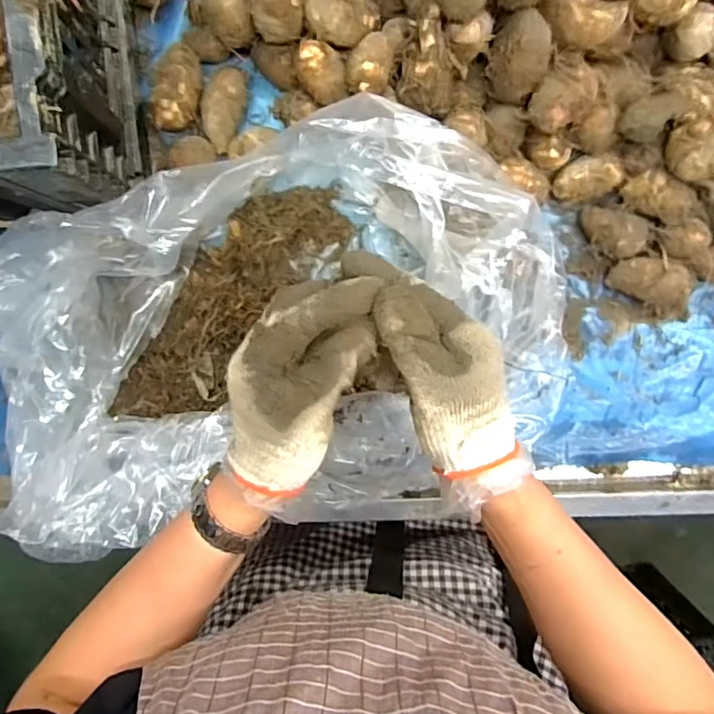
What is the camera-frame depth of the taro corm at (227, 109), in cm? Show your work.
Opposite edges: (239, 67), (217, 154)
True span parallel to the image plane ≈ 7.4 cm
Span in pixels = √((239 − 217)² + (154 − 67)²) = 90 px
Focal length ≈ 540 px
Depth = focal length × true span / span in pixels = 540 × 7.4 / 90 = 44.4 cm
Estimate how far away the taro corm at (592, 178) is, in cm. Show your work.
Opposite edges: (552, 195), (621, 163)
True span parallel to the image plane ≈ 6.2 cm
Span in pixels = √((621 − 552)² + (195 − 163)²) = 76 px
Depth = focal length × true span / span in pixels = 540 × 6.2 / 76 = 44.1 cm
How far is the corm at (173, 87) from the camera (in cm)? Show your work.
Opposite edges: (183, 42), (169, 132)
True span parallel to the image plane ≈ 7.5 cm
Span in pixels = √((183 − 169)² + (132 − 42)²) = 91 px
Depth = focal length × true span / span in pixels = 540 × 7.5 / 91 = 44.5 cm
